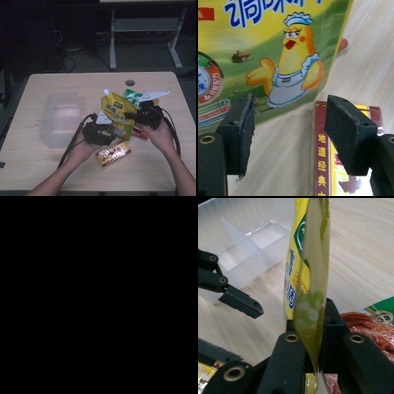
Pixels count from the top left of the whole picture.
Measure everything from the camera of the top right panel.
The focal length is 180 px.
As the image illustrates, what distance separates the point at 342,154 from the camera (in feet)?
0.289

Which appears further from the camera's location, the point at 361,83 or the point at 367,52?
the point at 367,52

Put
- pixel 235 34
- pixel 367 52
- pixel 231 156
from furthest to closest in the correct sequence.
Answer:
pixel 367 52 → pixel 235 34 → pixel 231 156

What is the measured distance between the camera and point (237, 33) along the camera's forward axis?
0.092 meters

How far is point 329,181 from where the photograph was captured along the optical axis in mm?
134

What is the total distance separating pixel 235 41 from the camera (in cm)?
9.5

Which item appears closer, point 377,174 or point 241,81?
point 377,174

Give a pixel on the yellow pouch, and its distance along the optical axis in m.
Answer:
(236, 52), 0.100 m

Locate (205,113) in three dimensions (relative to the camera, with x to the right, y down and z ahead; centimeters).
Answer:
(-6.8, 1.1, 12.6)

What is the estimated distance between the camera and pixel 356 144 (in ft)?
0.251

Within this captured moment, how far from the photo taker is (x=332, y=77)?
208 millimetres

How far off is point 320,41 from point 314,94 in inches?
2.58

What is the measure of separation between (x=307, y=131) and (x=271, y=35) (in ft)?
0.340

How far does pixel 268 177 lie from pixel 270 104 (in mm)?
64

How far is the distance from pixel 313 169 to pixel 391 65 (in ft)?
0.530

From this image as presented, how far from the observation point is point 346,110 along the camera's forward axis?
3.36 inches

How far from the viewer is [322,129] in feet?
0.502

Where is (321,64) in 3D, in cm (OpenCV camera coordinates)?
(2.0, -2.7, 14.6)
